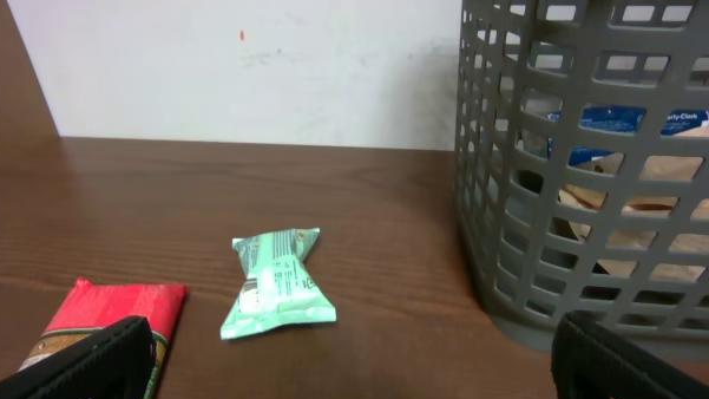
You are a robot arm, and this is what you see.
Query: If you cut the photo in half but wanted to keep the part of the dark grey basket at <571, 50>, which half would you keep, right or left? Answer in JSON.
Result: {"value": "right"}
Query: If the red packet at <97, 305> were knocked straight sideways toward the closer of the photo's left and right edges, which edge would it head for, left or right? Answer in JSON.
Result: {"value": "left"}
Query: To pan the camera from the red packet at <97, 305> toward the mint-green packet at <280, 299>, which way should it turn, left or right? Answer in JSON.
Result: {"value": "right"}
